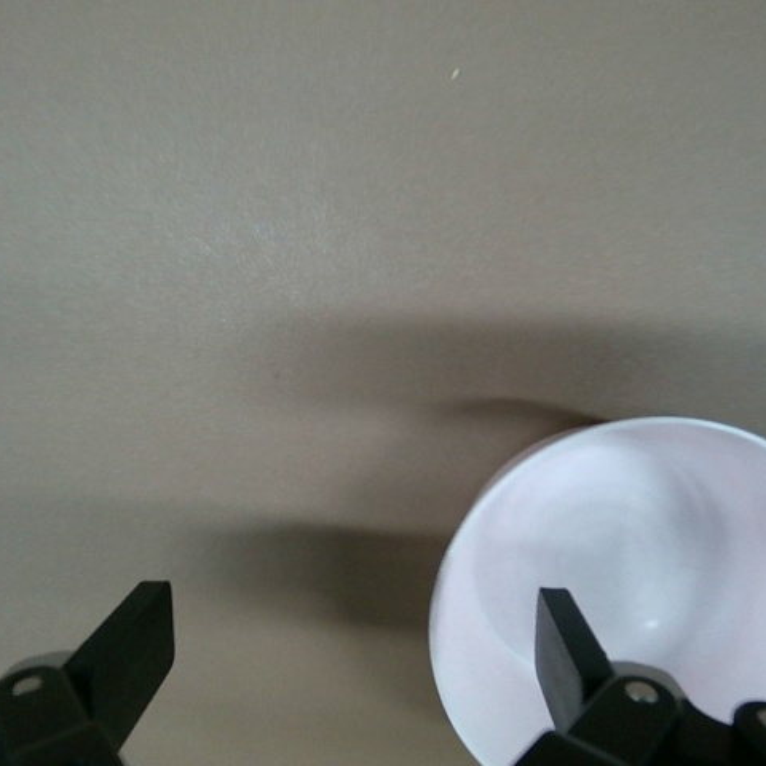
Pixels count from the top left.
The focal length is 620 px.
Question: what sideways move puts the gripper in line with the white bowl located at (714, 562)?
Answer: It comes to 118 millimetres to the right.

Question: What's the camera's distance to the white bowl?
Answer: The camera is 207 millimetres from the white bowl.

